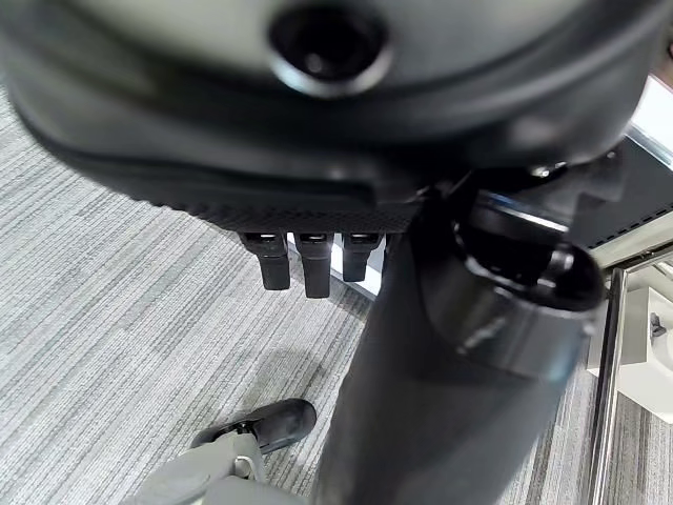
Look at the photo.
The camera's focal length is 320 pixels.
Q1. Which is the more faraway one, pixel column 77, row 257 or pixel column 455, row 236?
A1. pixel column 77, row 257

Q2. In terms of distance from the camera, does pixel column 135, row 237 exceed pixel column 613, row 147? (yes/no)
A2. yes

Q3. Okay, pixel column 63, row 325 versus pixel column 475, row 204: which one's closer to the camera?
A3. pixel column 475, row 204

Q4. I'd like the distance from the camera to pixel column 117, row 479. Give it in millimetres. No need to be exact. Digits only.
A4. 511

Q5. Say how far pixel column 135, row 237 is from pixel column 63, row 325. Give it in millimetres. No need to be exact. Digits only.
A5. 191

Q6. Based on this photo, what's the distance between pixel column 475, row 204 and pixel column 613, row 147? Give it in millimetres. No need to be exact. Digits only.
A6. 30

